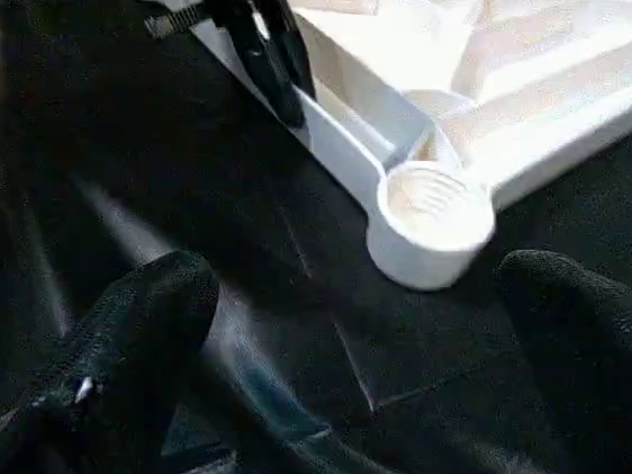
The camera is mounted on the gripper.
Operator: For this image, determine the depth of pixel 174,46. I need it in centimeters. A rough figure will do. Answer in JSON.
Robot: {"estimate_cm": 38}
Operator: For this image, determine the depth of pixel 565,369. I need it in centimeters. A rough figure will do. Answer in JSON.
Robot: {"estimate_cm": 7}
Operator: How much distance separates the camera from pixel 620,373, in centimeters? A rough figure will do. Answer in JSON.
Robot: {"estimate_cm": 6}
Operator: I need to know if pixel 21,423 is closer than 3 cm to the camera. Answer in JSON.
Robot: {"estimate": false}
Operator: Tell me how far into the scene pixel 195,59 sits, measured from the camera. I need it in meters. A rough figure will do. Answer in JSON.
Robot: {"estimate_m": 0.37}
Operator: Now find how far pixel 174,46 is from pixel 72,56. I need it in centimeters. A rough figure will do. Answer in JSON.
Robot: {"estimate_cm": 8}
